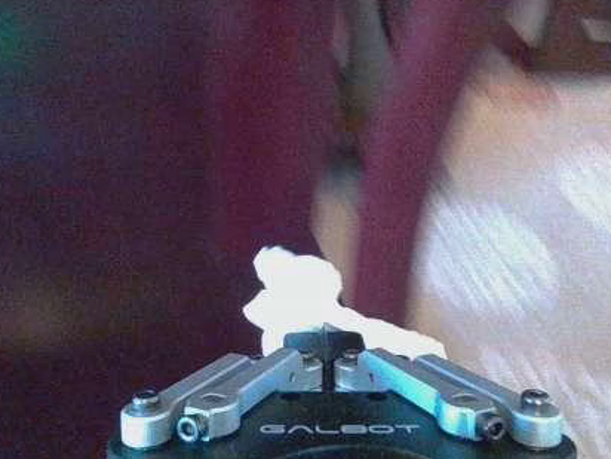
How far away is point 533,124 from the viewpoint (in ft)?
5.20

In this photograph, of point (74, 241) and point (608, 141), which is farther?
point (608, 141)

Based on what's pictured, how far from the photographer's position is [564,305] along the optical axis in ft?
3.41

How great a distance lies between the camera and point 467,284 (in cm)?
106.3

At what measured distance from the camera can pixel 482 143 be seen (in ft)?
4.86

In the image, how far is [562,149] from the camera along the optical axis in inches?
58.24

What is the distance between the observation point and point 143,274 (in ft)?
2.80

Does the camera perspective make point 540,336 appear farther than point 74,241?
Yes

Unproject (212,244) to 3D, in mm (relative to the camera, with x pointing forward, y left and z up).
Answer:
(889, 142, -22)

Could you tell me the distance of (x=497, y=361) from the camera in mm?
931

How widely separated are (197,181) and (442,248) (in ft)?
1.78

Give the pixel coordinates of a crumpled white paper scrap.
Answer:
[295,293]

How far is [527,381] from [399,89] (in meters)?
0.64

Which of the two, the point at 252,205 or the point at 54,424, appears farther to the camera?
the point at 252,205

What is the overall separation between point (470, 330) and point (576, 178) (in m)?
0.60

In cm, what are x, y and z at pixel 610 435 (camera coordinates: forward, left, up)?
(84.1, -43.3, -29.3)

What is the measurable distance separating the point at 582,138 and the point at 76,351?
1342 mm

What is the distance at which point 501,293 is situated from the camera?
1.05 meters
